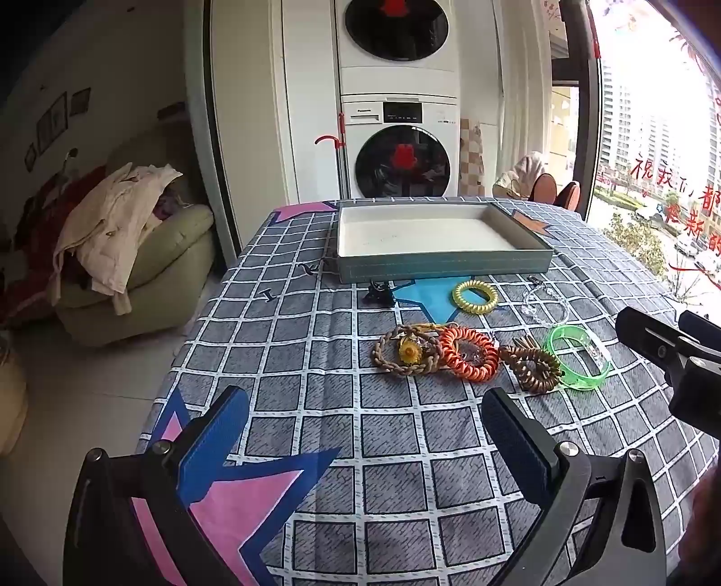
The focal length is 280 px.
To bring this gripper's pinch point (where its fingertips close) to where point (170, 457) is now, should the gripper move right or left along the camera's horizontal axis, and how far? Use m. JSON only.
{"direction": "left", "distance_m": 0.055}

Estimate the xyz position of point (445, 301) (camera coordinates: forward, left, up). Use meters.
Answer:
(0.289, -0.088, 0.008)

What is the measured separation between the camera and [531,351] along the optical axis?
20.6cm

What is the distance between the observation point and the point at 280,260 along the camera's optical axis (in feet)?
1.29

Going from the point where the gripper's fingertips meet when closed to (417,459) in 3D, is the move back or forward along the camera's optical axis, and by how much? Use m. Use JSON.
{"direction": "forward", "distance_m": 0.027}

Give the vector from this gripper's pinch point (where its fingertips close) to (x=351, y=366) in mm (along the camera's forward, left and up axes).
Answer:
(94, 9, -13)

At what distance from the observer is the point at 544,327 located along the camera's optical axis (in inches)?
9.64

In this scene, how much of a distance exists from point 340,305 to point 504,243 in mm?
291

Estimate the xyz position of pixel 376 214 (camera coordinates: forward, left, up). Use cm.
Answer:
(47.9, -2.2, 16.8)

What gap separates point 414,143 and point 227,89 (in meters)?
0.91

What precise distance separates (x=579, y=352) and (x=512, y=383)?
0.315 ft

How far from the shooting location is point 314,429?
0.591ft

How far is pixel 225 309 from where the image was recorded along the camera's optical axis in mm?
303

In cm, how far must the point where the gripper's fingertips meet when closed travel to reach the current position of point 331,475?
7.6

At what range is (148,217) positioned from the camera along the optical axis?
824mm

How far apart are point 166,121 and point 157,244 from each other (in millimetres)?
806

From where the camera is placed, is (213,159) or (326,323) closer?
(326,323)

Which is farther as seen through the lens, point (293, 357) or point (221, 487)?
point (293, 357)

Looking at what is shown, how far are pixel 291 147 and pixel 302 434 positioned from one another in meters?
1.39

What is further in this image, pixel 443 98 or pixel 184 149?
pixel 443 98

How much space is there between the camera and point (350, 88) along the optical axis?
1013 millimetres

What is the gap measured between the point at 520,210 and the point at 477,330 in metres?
0.47

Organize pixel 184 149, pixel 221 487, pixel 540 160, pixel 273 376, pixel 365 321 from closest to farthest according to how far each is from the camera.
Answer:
pixel 221 487 → pixel 273 376 → pixel 365 321 → pixel 540 160 → pixel 184 149

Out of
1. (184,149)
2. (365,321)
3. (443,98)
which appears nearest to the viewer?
(365,321)

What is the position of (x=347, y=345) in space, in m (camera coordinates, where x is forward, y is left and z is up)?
(0.243, 0.014, -0.033)

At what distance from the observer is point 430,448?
0.533 feet

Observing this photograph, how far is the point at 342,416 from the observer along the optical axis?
186 mm
